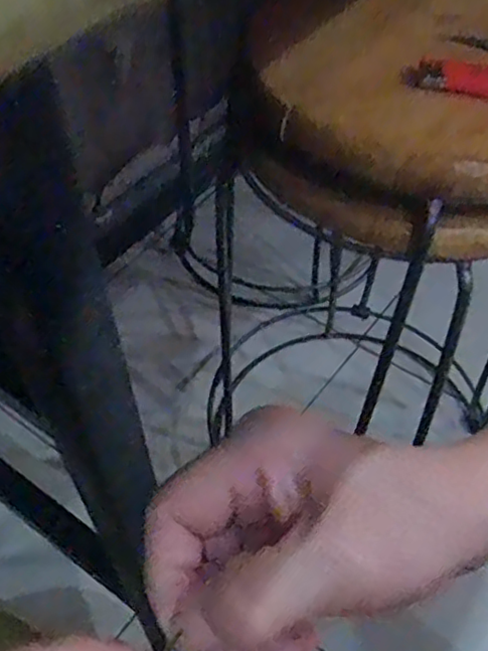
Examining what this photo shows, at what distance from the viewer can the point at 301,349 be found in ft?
3.102

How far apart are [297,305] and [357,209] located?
0.600 meters

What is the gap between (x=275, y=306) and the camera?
1.020 m

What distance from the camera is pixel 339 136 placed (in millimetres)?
397

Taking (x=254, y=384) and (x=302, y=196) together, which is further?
(x=254, y=384)

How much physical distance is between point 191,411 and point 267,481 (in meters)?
0.695

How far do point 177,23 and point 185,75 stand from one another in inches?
2.82

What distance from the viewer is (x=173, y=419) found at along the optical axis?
884 mm

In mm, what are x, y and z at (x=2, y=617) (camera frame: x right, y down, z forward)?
(-170, 206, 462)

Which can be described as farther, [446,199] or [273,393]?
[273,393]

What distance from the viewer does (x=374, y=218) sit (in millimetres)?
414

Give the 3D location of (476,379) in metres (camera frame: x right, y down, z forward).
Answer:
(0.298, 0.070, 0.835)

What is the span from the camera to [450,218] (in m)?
0.397

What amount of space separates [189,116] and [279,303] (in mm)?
300

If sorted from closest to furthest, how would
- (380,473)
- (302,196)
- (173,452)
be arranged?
(380,473) < (302,196) < (173,452)

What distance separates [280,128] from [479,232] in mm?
140

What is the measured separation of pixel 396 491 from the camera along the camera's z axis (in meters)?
0.206

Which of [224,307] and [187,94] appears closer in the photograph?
[224,307]

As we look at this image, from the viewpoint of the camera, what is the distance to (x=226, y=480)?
0.700 ft

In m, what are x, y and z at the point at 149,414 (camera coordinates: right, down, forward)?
(-0.125, 0.118, 0.875)

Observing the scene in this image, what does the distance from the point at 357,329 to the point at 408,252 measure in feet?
1.747

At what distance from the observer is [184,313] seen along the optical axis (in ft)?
3.312

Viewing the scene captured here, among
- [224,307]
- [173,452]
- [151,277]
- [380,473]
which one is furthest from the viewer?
[151,277]
